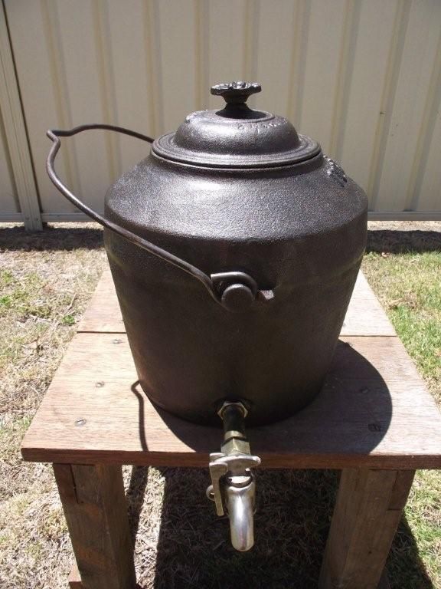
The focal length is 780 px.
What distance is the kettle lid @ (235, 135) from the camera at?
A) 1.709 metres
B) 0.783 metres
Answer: B) 0.783 metres
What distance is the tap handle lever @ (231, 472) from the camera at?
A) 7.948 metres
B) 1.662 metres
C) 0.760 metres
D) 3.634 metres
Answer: C) 0.760 metres
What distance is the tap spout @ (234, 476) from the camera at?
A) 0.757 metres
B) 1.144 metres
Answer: A) 0.757 metres
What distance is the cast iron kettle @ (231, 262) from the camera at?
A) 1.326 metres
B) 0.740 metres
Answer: B) 0.740 metres
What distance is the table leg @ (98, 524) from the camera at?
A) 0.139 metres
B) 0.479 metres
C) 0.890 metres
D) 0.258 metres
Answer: C) 0.890 metres
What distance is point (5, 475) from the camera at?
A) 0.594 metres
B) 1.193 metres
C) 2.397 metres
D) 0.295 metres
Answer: B) 1.193 metres
